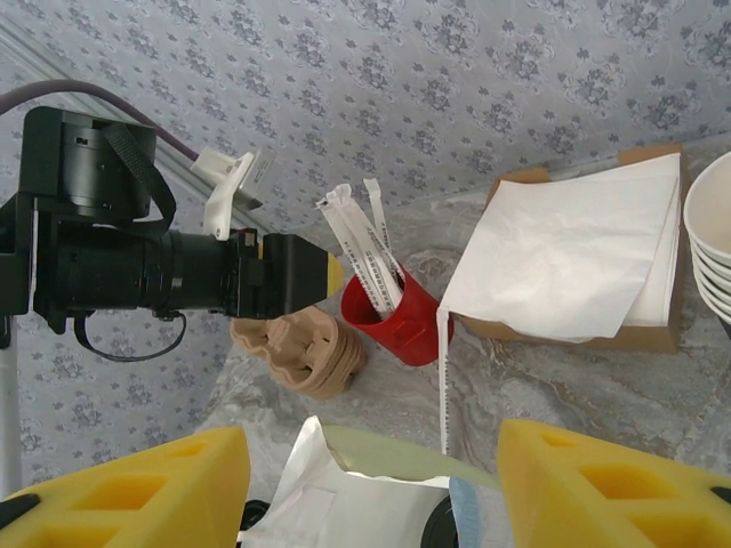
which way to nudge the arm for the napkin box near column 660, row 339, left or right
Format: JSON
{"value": "right"}
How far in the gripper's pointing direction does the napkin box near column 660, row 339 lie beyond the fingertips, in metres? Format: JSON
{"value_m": 0.26}
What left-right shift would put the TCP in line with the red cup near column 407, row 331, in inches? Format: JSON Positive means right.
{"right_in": 2}
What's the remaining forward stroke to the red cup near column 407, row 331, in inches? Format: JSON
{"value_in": 14}
